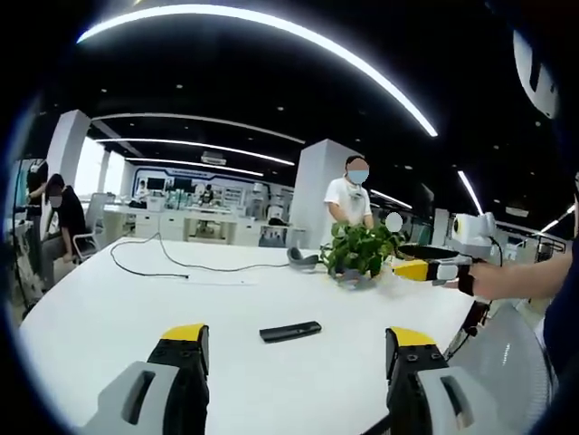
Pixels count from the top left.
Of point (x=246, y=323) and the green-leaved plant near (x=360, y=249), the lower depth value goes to point (x=246, y=323).
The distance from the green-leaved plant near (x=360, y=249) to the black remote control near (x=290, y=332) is 21.5 in.
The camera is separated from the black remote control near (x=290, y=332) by 15.2 in.
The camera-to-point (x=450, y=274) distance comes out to 8.1 in.
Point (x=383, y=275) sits 28.3 in from the camera.
